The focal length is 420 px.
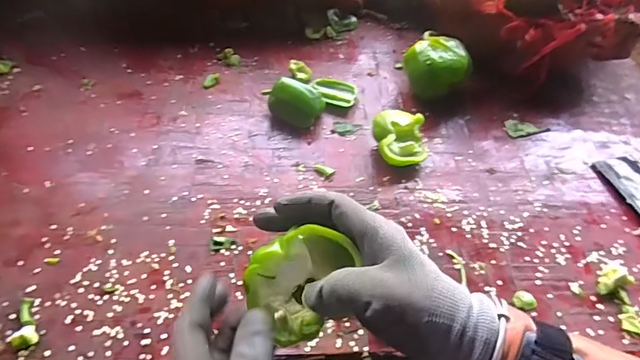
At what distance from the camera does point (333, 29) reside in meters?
0.726

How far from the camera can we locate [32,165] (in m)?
0.526

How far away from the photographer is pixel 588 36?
60.5 centimetres

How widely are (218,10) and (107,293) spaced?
519mm

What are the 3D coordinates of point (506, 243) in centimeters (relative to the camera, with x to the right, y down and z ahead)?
(21.9, 7.4, 49.8)

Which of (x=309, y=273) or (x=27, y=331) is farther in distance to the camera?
(x=27, y=331)

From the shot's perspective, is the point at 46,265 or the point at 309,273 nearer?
the point at 309,273

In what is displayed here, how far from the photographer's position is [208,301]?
299mm

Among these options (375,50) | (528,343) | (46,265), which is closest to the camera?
(528,343)

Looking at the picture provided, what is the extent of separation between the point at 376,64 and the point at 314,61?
0.331ft

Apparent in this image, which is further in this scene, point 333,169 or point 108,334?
point 333,169

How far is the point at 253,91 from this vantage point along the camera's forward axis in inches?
24.70

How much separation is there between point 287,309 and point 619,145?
575 millimetres

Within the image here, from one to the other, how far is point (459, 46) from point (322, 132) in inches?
9.05

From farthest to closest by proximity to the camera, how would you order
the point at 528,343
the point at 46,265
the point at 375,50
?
1. the point at 375,50
2. the point at 46,265
3. the point at 528,343

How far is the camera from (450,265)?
475mm

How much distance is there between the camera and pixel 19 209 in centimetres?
48.9

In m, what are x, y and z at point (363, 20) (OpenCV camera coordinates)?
(0.077, -0.286, 0.758)

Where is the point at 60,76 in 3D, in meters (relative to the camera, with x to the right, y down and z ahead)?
(-0.380, -0.151, 0.620)

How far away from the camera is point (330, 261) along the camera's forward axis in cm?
29.3

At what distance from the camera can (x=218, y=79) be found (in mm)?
641

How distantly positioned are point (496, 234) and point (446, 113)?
0.213 m

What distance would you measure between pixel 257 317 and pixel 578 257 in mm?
406
